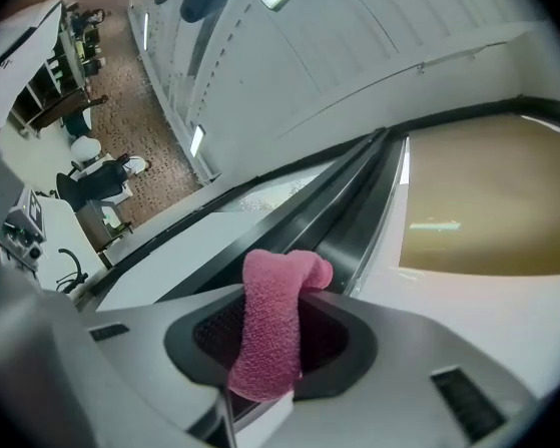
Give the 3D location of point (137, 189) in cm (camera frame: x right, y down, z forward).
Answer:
(-281.4, -61.4, 226.4)

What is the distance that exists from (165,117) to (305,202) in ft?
13.106

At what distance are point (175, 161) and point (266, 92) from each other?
2.589 meters

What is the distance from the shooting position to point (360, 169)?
12.37 inches

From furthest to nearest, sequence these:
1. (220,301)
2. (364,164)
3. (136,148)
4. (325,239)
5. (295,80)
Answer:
1. (136,148)
2. (295,80)
3. (364,164)
4. (325,239)
5. (220,301)

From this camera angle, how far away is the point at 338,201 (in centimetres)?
25.0

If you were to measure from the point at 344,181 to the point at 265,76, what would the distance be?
1448 millimetres

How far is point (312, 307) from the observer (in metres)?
0.079

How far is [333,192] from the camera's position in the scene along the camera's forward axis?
269mm

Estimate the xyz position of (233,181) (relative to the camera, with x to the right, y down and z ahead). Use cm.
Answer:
(-77.5, -70.3, 241.7)

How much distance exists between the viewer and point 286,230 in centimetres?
22.8

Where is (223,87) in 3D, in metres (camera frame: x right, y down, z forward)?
(-0.703, -1.712, 1.409)

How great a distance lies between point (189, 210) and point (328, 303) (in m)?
2.442

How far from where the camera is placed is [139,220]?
2.331 metres

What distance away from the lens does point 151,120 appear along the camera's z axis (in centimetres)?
219.6

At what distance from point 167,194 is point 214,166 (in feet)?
3.804

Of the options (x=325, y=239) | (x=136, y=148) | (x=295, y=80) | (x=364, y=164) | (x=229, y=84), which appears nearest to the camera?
(x=325, y=239)

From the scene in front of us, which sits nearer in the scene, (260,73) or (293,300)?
(293,300)

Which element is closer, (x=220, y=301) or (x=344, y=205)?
(x=220, y=301)

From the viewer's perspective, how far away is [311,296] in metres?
0.085

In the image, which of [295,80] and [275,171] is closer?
[295,80]

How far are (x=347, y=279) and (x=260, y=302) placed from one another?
0.106m

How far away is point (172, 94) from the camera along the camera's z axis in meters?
2.041
